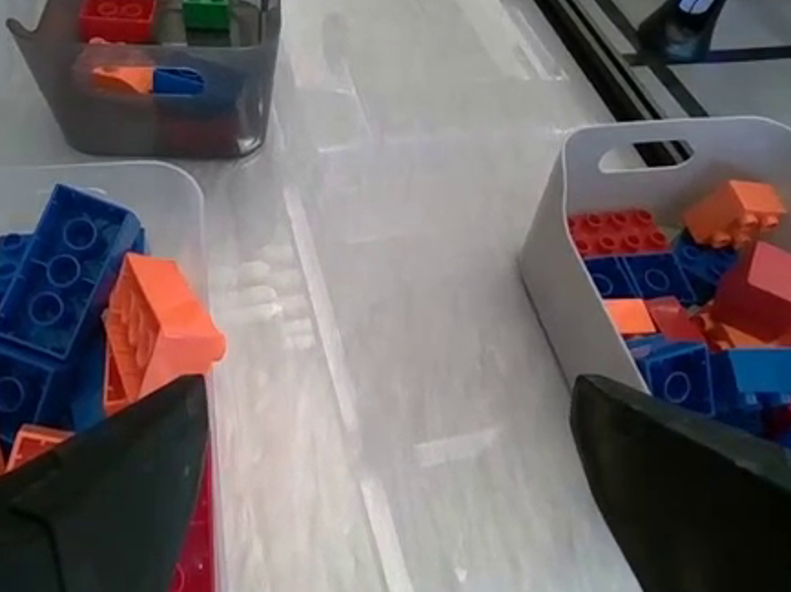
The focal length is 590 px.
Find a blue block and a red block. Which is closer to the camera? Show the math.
Blue block: at (46, 319), depth ≈ 23.0 cm
Red block: at (771, 286), depth ≈ 26.9 cm
Comparison: 23.0 < 26.9
Closer to the camera: blue block
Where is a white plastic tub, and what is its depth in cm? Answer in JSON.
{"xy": [748, 146], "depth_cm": 31.2}
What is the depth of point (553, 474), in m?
0.278
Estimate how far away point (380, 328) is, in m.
0.314
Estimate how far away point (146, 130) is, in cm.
35.3
